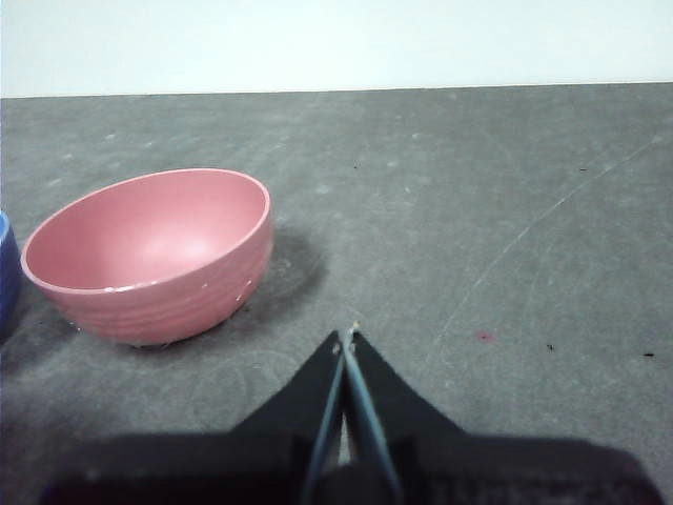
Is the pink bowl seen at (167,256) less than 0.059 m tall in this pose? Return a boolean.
False

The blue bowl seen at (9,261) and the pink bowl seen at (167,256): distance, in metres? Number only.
0.100

